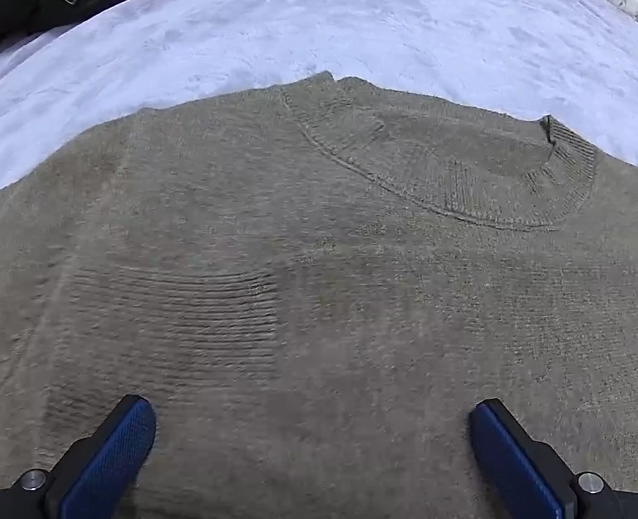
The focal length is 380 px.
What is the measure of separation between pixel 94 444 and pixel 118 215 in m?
0.09

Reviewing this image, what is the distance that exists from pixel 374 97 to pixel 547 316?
0.436ft

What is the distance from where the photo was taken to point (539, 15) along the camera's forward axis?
0.34 metres

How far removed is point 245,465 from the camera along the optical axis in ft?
0.28

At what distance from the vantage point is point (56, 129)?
181mm

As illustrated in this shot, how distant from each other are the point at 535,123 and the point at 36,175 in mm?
266

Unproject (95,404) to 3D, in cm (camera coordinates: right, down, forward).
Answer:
(-6.2, 3.9, 8.7)

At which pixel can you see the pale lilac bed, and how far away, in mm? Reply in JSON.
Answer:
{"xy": [368, 12], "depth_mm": 261}

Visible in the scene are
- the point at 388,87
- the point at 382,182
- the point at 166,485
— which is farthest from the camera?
the point at 388,87

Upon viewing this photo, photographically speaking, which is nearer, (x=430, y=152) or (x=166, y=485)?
(x=166, y=485)

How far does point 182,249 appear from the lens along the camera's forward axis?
118 mm

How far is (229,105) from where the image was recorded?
169 millimetres

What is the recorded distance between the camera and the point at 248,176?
0.464 feet

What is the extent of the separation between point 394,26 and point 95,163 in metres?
0.23

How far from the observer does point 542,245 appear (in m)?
0.14

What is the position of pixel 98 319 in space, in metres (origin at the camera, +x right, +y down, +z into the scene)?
(-0.067, 0.017, 0.101)

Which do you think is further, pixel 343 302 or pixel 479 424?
pixel 343 302

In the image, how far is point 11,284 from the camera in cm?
10.8
